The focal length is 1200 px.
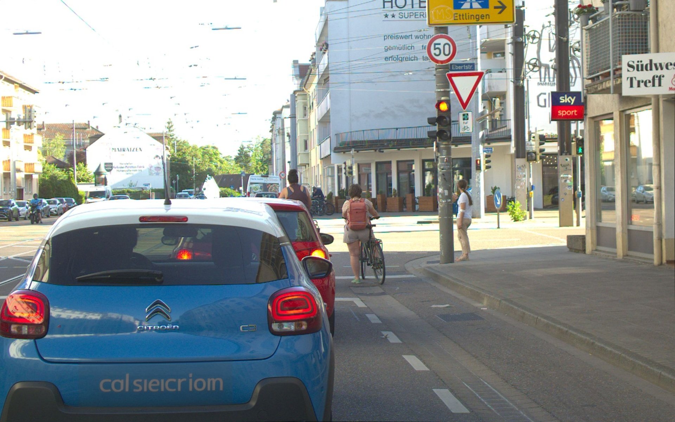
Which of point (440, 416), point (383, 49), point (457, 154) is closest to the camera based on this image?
point (440, 416)

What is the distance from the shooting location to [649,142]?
68.9ft

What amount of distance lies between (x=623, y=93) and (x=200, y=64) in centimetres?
2208

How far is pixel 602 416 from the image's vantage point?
8.15m

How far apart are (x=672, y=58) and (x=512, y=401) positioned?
32.8 feet

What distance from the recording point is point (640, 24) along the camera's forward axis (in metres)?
19.0

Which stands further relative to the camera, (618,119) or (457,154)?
(457,154)

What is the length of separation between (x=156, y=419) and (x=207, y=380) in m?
0.29

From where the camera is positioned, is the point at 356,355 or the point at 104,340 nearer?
the point at 104,340

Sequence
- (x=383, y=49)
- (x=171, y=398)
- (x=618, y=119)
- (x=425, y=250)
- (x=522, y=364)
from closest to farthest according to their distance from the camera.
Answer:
(x=171, y=398) < (x=522, y=364) < (x=618, y=119) < (x=425, y=250) < (x=383, y=49)

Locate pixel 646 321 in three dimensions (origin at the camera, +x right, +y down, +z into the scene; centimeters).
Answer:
(320, 118, 1239)

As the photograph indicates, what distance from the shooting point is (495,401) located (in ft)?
29.7

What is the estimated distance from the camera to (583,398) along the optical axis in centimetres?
890

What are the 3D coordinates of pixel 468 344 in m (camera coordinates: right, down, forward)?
(1.34, 1.37, 12.11)

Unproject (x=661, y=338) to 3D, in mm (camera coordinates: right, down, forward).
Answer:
(2984, 1196, 11027)

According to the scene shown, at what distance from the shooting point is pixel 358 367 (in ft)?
34.9

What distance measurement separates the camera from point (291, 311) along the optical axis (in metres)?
5.66

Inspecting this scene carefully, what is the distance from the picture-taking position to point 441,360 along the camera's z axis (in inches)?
445

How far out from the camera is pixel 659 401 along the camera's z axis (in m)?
8.63

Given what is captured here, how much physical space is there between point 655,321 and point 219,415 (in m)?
7.75

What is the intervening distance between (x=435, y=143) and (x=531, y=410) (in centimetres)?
5785

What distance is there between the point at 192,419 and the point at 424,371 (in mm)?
5027

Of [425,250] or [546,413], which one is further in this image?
[425,250]
